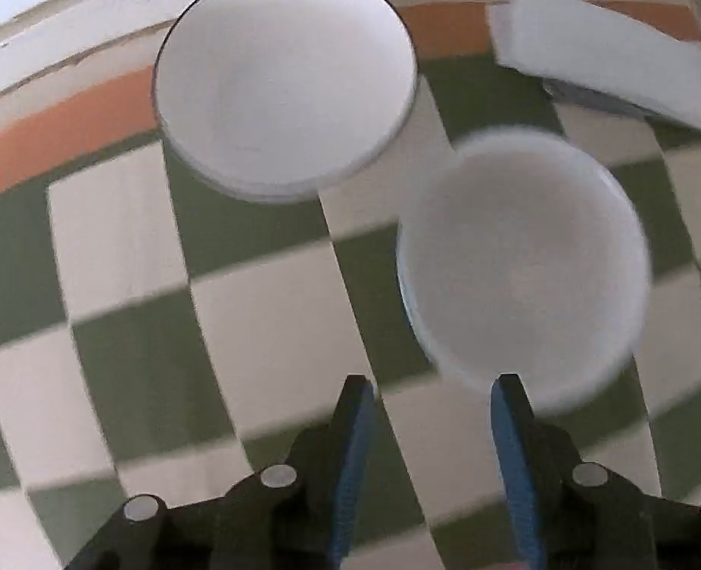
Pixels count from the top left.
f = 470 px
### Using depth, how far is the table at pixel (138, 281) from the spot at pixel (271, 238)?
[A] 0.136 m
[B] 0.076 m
B

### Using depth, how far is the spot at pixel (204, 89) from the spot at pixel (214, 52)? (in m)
0.021 m

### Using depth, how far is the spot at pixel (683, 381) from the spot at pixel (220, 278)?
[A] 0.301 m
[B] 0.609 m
A

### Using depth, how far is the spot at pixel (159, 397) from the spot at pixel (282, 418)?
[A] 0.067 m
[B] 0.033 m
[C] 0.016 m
A

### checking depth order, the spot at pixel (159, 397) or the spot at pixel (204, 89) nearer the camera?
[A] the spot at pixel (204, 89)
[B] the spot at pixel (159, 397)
A

